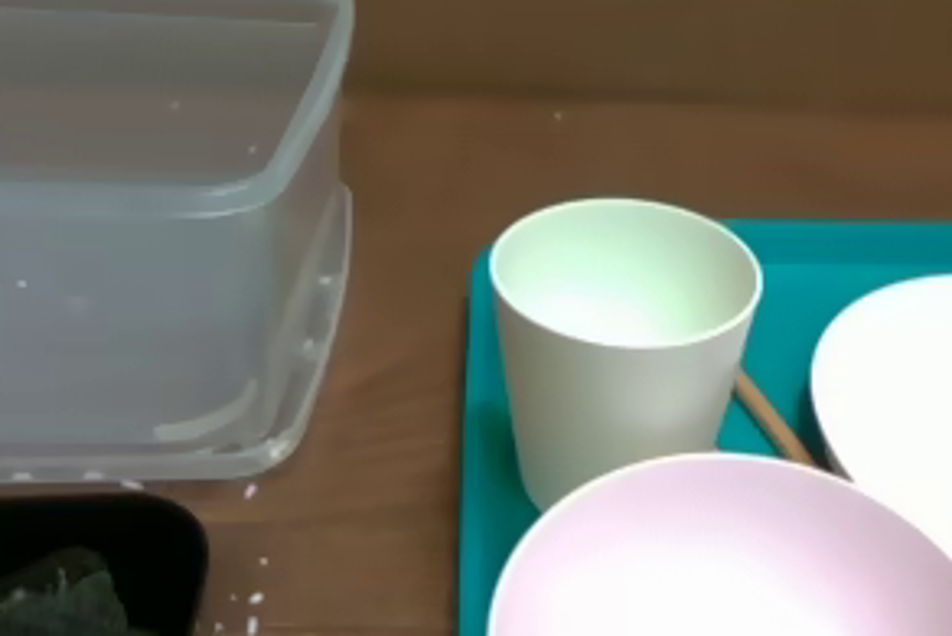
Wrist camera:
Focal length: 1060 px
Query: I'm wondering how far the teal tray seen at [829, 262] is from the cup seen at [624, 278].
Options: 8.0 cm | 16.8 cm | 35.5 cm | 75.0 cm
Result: 16.8 cm
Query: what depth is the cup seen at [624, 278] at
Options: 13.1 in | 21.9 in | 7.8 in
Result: 13.1 in
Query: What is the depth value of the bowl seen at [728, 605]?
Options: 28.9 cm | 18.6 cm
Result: 28.9 cm
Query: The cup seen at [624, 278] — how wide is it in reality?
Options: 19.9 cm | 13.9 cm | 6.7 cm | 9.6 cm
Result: 6.7 cm
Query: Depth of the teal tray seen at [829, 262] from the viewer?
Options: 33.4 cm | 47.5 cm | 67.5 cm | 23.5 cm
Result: 47.5 cm
